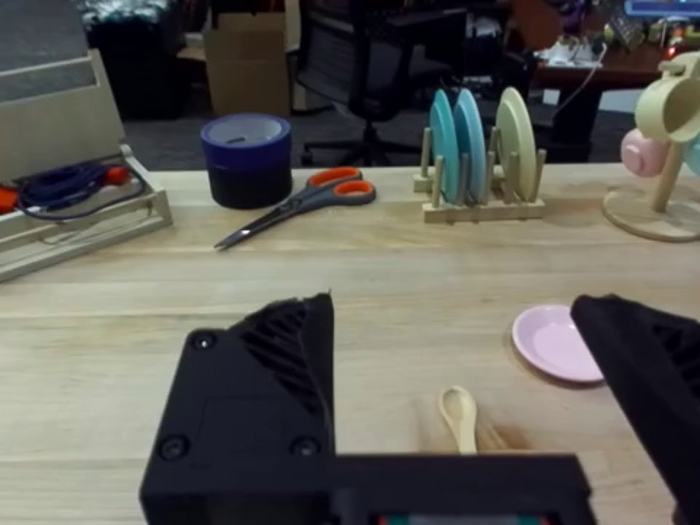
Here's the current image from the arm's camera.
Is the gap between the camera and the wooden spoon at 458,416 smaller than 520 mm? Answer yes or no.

yes

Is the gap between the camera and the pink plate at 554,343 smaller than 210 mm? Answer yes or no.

no

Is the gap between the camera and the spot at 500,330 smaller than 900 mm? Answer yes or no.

yes

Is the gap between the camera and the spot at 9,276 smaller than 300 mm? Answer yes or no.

no

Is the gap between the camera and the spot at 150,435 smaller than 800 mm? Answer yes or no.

yes

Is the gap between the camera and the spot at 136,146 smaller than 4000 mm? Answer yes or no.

yes

